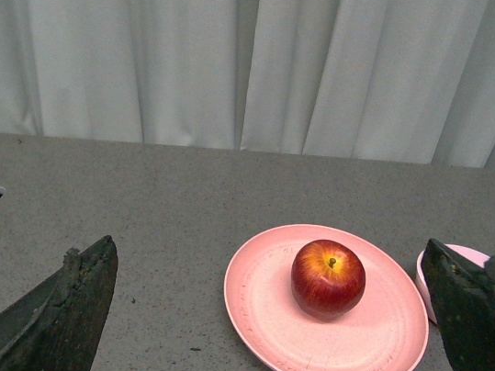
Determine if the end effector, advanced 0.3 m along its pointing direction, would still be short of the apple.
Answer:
no
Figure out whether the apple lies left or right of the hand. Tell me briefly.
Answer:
To center on the apple, the arm must translate right.
